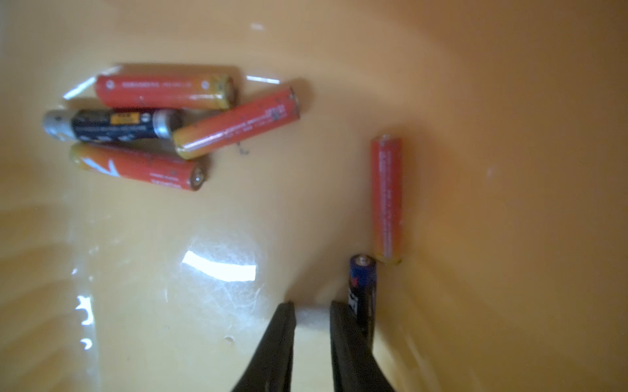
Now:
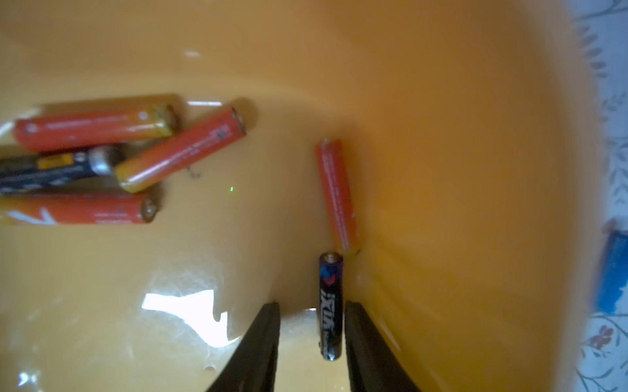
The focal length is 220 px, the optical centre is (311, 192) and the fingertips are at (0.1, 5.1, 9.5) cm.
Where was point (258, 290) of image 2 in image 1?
[287, 277]
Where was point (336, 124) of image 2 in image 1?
[400, 120]
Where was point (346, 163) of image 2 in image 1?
[403, 165]
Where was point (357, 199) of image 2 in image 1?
[408, 206]
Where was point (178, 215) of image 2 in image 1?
[223, 188]
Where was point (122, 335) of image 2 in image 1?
[160, 287]
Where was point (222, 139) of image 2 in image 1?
[275, 119]
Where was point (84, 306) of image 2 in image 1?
[132, 253]
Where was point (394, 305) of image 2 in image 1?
[429, 328]
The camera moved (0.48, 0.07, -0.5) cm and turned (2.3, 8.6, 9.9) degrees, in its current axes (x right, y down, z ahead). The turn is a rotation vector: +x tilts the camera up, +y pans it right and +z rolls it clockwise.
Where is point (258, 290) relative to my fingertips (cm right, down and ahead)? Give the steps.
Same point in image 1: (287, 277)
Lens distortion: small, but non-square pixels can throw off triangulation
Depth: about 9.7 cm
Right of the camera: about -2.3 cm
Down from the camera: about 4.1 cm
From the fingertips = (right, down, depth) - fingertips = (-2.3, 4.1, 9.7) - (0.1, 5.1, 9.5) = (-2.4, -1.0, 0.2) cm
Is that point where the fingertips would close? maybe
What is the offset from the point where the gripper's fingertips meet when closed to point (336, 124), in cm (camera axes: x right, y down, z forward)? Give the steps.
Same point in image 1: (400, 120)
Lens distortion: small
Without the rotation = (400, 120) rotated by (-2.3, -8.6, -9.9) degrees = (351, 122)
Parallax in x = 351 - 336 = 15 px
Pixels from centre = 351 - 311 = 40 px
Depth = (focal length * move right - pixels from centre * move ahead) / parallax = (220 * 0.48 - 40 * (-0.5)) / 15 = (105.6 - (-20)) / 15 = 125.6 / 15 = 8.4 cm
Right of the camera: about 1.0 cm
Down from the camera: about -2.4 cm
From the fingertips = (right, down, depth) - fingertips = (1.0, -2.4, 8.4) - (0.1, 5.1, 9.5) = (0.9, -7.5, -1.1) cm
Is that point where the fingertips would close? no
